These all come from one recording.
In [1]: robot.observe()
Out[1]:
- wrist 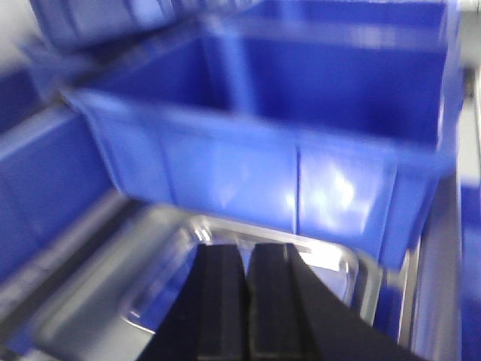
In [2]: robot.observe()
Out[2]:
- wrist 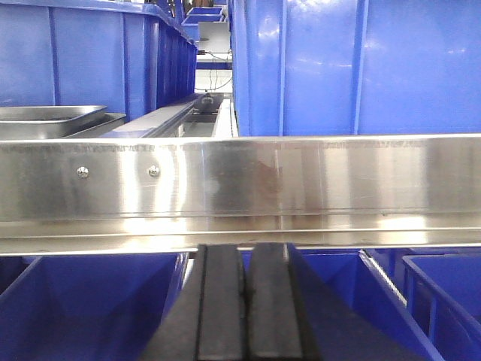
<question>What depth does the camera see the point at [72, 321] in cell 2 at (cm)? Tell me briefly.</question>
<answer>Approximately 87.7 cm.</answer>
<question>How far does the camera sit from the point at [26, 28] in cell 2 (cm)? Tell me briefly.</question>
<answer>Estimated at 49.8 cm.</answer>
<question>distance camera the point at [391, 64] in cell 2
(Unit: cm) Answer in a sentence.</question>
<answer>The camera is 31.1 cm from the point at [391, 64] in cell 2.</answer>
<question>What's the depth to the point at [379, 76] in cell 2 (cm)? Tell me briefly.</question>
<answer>Approximately 31.3 cm.</answer>
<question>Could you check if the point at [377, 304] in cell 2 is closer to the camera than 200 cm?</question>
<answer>Yes</answer>
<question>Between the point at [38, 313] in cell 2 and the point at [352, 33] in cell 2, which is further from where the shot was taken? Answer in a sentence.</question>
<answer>The point at [38, 313] in cell 2 is further.</answer>
